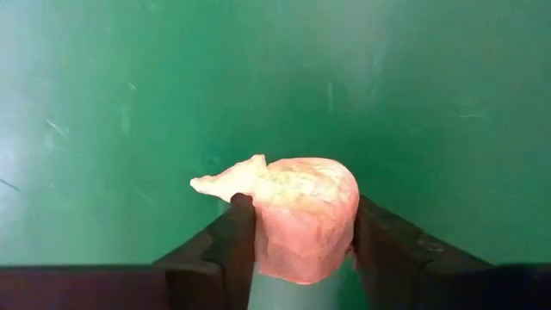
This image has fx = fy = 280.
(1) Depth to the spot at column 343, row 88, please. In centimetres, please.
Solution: 11.3 cm
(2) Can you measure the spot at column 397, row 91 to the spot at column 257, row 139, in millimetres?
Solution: 60 mm
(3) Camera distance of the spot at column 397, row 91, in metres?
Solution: 0.111 m
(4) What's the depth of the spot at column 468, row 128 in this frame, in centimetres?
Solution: 11.2 cm
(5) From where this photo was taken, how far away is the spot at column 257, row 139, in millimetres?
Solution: 121 mm
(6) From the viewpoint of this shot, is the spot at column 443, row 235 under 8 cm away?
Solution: Nope
